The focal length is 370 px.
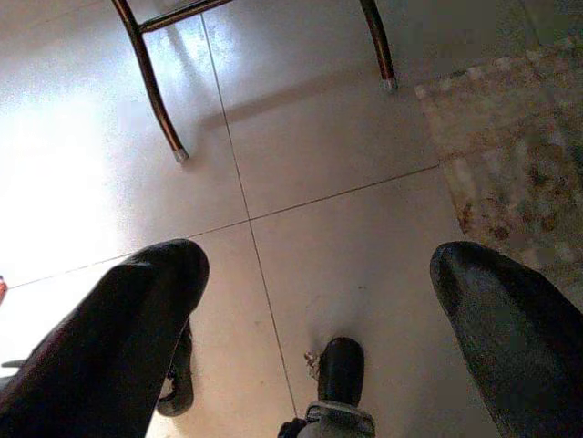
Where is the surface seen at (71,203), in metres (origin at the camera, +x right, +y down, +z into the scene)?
(-0.446, -0.022, 0.743)

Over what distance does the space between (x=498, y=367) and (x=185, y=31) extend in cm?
84.9

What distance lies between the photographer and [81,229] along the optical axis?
0.729m

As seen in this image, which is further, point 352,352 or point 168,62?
point 168,62

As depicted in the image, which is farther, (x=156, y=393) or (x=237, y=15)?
(x=237, y=15)

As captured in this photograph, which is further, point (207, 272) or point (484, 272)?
point (207, 272)

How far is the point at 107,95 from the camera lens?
771 mm

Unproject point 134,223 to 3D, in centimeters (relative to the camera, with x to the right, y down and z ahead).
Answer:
(-30.6, 1.7, 71.5)

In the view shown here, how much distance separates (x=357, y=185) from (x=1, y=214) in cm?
73.0

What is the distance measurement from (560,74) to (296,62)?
47.7 cm

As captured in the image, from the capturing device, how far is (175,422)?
63.5 cm

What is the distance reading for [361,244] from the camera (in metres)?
0.649

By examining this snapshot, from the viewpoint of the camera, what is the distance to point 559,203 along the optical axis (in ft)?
2.060

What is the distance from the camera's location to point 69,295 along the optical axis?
27.88 inches

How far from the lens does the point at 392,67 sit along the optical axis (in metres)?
0.673

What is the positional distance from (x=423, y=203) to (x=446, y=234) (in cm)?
6.7

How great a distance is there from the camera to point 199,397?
2.093 ft
